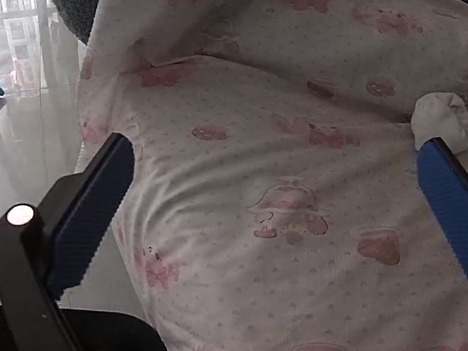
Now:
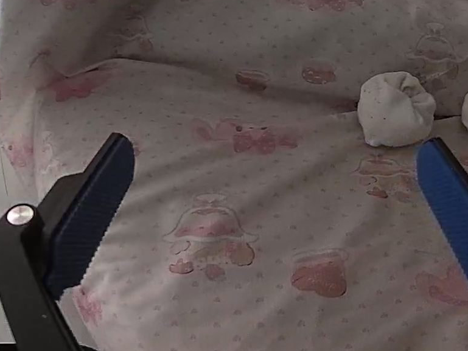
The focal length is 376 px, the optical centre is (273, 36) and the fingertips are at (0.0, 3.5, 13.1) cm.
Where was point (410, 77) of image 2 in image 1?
[457, 98]
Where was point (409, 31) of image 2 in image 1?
[459, 59]
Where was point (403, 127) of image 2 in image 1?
[449, 137]
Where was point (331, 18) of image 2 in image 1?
[396, 41]
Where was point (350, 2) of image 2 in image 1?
[413, 29]
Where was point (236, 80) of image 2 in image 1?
[307, 86]
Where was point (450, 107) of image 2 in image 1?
out of view
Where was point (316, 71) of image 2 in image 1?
[378, 85]
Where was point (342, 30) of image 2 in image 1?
[405, 52]
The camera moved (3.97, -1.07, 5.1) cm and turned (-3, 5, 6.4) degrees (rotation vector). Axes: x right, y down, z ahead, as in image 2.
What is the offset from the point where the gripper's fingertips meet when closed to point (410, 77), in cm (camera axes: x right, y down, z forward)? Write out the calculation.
Match in image 1: (457, 98)
Lens distortion: too large to triangulate
Depth ≈ 30.0 cm
Right of the camera ≈ 11.5 cm
Down from the camera ≈ 3.5 cm
Offset = (right, down, depth) - fingertips = (11.5, 3.5, 30.0) - (0.0, 3.5, 13.1) = (11.5, 0.0, 16.9) cm
Between the fingers? no
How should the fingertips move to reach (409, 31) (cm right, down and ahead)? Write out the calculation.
Match in image 1: (459, 59)
Lens distortion: too large to triangulate
Depth ≈ 31.6 cm
Right of the camera ≈ 11.9 cm
Down from the camera ≈ -0.4 cm
Offset = (right, down, depth) - fingertips = (11.9, -0.4, 31.6) - (0.0, 3.5, 13.1) = (11.9, -3.9, 18.5) cm
Between the fingers? no
